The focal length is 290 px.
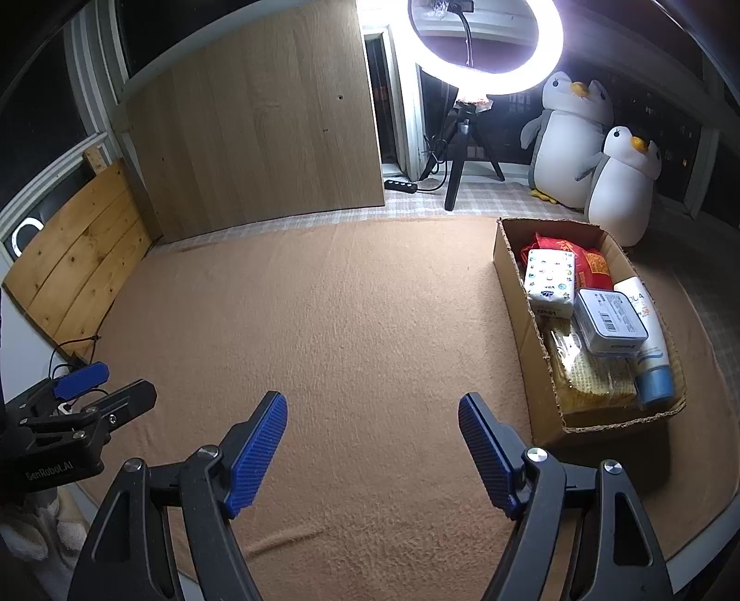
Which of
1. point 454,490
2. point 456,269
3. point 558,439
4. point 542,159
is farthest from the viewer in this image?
point 542,159

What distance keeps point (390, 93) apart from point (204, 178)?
422mm

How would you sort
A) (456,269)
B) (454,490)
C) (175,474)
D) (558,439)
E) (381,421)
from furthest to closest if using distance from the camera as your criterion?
(456,269), (381,421), (454,490), (558,439), (175,474)

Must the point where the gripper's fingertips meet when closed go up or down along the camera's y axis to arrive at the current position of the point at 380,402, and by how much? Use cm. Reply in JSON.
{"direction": "down", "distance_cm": 4.0}

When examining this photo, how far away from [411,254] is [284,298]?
18.5 centimetres

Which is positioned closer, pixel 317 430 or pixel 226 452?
pixel 226 452

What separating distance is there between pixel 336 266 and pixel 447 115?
1.203ft

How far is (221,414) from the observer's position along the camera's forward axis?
0.269 meters

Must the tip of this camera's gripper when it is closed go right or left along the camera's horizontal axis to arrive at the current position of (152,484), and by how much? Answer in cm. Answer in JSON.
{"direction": "left", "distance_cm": 6.5}

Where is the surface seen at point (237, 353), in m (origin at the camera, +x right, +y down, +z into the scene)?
(-0.163, 0.041, 0.319)

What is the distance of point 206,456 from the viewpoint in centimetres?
6.5

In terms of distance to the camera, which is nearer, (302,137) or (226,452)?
(226,452)

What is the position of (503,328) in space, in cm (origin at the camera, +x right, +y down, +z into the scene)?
(14.7, 0.8, 28.9)

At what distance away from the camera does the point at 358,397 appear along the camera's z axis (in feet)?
0.869

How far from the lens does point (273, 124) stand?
15.82 inches

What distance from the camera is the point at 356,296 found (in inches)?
13.80

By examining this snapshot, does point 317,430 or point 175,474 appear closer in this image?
point 175,474

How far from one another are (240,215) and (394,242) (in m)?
0.352

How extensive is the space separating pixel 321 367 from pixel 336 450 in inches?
3.58

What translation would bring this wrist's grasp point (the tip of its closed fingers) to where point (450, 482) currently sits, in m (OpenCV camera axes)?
(0.066, 0.099, 0.073)

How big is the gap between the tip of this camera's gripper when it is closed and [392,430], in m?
0.128

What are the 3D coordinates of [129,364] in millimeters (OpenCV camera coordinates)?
(-399, 73, 339)

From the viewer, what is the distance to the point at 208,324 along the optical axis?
0.361 meters

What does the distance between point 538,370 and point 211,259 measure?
54.6cm

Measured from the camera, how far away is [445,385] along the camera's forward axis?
0.259 m

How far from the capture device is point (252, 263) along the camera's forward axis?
0.436m

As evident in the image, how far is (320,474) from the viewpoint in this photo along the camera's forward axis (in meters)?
0.221
